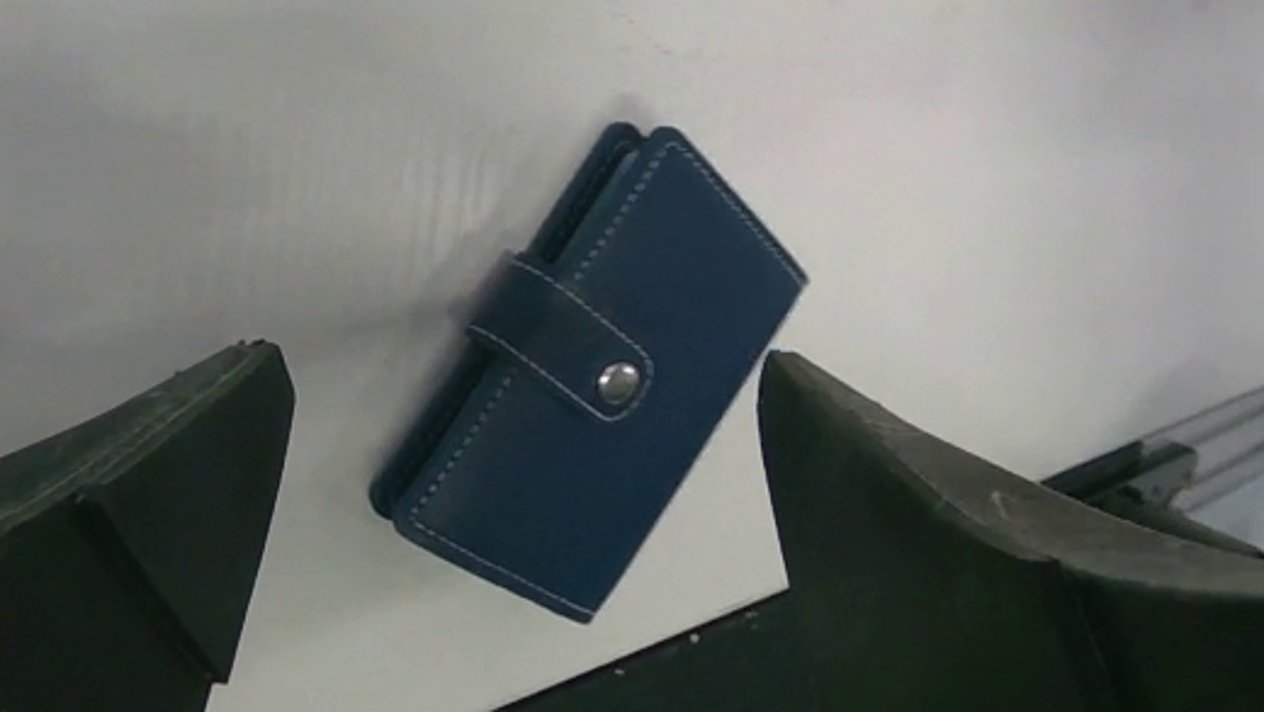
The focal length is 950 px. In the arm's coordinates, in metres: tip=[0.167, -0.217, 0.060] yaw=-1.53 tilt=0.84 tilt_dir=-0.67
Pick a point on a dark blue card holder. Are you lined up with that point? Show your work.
Dark blue card holder: at (616, 338)
Spot straight below the gripper: (357, 274)
Error right in the picture ≈ 0.050 m
Error up in the picture ≈ -0.018 m
Picture right, in the arm's axes = (cos(yaw), sin(yaw)) = (cos(-1.53), sin(-1.53)) = (0.041, -0.999)
Picture up, in the arm's axes = (-sin(yaw), cos(yaw)) = (0.999, 0.041)
Move = error right × picture right + error up × picture up = 0.050 × (0.041, -0.999) + (-0.018) × (0.999, 0.041) = (-0.016, -0.051) m
Target = tip + move = (0.167, -0.217) + (-0.016, -0.051) = (0.151, -0.268) m
Distance to move = √((-0.016)² + (-0.051)²) = 0.053 m
Lined up (within 0.02 m)? 0.053 ≥ 0.02, so no
